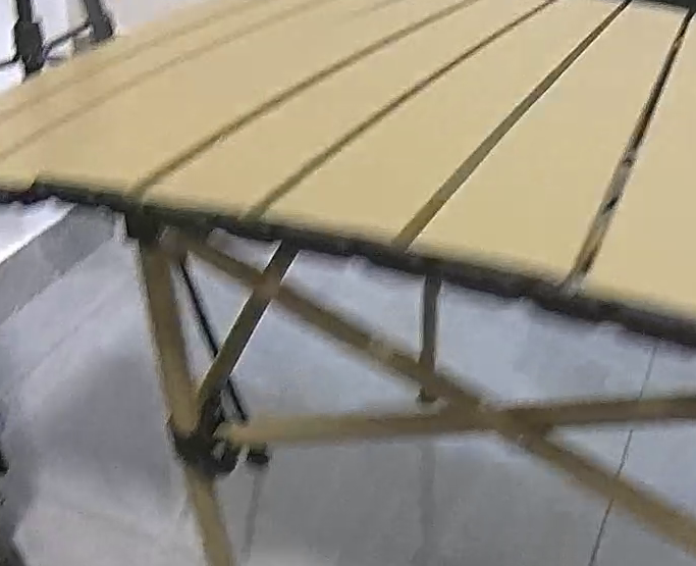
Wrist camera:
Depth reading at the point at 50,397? 100.2 centimetres.
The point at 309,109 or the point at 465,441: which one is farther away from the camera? The point at 465,441.
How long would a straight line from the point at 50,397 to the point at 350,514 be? 48.3 centimetres.
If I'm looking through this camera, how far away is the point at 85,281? 125.2 centimetres.
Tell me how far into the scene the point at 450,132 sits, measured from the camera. 34.3 centimetres.
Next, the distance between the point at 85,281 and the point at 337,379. 53.2 centimetres.
